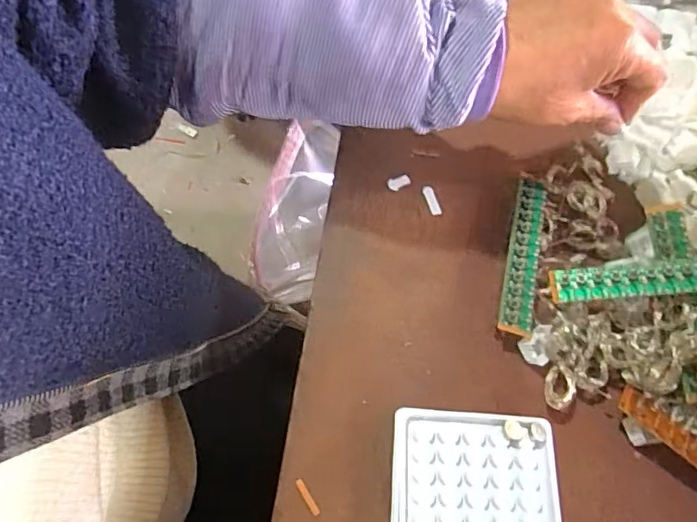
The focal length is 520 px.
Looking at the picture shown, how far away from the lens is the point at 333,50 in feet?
0.922

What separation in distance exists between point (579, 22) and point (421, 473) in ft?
0.899

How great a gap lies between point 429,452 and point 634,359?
0.483 feet

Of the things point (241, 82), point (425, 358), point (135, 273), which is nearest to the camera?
point (135, 273)

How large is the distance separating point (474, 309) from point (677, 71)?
0.238 m

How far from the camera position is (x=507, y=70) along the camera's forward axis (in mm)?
293

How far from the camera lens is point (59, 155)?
0.703ft

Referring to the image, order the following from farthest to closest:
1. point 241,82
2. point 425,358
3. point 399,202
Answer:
point 399,202 → point 425,358 → point 241,82

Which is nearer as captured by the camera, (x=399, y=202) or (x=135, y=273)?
(x=135, y=273)

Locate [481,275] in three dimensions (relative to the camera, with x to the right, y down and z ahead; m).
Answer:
(0.096, 0.010, 0.376)

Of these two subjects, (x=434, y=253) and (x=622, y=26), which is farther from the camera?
(x=434, y=253)

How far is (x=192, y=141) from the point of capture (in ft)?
4.007

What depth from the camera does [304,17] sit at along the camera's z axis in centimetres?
27.7

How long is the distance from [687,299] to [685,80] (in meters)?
0.171

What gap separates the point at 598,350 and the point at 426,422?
12.8 cm

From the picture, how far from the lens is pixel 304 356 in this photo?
0.345 meters

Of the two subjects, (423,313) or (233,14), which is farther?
(423,313)

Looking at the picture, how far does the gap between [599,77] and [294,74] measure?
175mm

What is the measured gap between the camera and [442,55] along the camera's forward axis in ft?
0.938

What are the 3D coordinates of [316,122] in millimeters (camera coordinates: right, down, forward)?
(-54, -228, 846)

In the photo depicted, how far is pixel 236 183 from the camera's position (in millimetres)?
1203

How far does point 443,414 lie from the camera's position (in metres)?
0.322

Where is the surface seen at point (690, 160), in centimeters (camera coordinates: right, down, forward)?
(26.0, -7.7, 40.0)
